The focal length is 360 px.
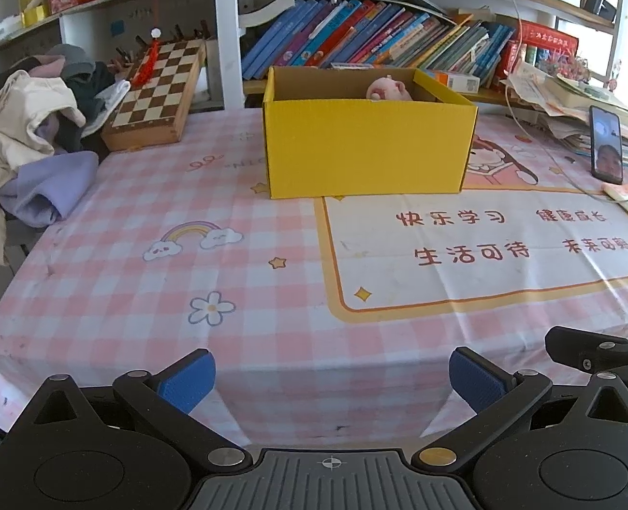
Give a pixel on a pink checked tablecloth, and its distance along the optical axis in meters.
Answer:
[139,230], 0.375 meters

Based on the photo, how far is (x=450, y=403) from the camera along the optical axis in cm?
29.5

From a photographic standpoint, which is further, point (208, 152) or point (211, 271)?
point (208, 152)

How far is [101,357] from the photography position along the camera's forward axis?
0.812ft

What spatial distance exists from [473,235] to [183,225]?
31.7 centimetres

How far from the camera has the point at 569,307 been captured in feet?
0.917

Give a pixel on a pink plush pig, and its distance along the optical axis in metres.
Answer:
(388, 89), 0.477 metres

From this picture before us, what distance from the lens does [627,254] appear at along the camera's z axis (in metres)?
0.338

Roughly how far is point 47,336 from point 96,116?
1.458 feet

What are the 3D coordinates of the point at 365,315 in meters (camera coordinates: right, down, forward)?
(0.041, 0.048, 0.282)

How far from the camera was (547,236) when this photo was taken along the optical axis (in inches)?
14.35

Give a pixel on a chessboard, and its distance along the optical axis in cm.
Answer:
(158, 95), 56.2 cm

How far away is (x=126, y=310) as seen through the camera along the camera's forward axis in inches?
11.28

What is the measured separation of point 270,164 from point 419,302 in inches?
8.50

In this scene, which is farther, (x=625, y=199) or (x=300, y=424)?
(x=625, y=199)

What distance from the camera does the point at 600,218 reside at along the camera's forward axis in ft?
1.318

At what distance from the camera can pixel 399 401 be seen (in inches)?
11.13

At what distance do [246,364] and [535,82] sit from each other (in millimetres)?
834

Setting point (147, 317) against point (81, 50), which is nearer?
point (147, 317)

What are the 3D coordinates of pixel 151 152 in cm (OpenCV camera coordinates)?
(-27.3, -17.1, 54.4)

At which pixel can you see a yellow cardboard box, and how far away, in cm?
[366,153], 38.4 cm
